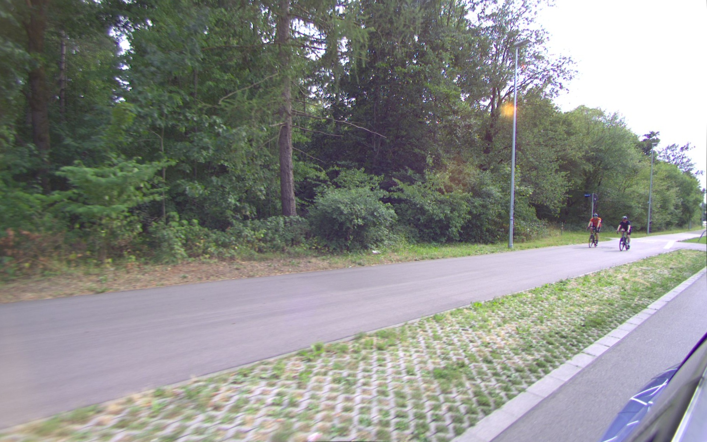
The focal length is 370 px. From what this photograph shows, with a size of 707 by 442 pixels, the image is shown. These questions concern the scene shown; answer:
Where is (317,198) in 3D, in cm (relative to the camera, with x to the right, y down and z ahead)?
(-99, -56, 1163)

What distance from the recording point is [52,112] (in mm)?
15006

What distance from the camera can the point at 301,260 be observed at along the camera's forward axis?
9.32m

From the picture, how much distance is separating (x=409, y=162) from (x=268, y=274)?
12830mm

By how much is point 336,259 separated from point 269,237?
1.97m

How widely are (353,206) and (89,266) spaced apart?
658cm

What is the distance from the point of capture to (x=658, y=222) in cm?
4155

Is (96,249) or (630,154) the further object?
(630,154)

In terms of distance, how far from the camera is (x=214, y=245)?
909 cm

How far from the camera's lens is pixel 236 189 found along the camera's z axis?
10.7 meters

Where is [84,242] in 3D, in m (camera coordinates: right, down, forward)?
(-5.43, 0.52, 7.52)

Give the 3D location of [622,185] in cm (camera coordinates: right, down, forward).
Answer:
(2823, -314, 3766)

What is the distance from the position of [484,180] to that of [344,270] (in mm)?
10262

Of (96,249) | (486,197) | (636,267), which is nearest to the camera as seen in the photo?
(96,249)

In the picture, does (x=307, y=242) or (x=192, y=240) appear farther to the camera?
(x=307, y=242)

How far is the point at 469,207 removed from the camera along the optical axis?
14664 millimetres

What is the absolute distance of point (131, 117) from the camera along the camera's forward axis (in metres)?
8.69

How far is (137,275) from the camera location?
696 centimetres

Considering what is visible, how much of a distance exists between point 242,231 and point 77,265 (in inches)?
136

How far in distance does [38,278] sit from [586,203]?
143 ft

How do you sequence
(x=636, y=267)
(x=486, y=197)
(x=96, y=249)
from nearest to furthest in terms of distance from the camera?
(x=96, y=249)
(x=636, y=267)
(x=486, y=197)

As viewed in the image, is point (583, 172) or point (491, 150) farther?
point (583, 172)

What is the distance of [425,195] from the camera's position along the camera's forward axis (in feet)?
51.1
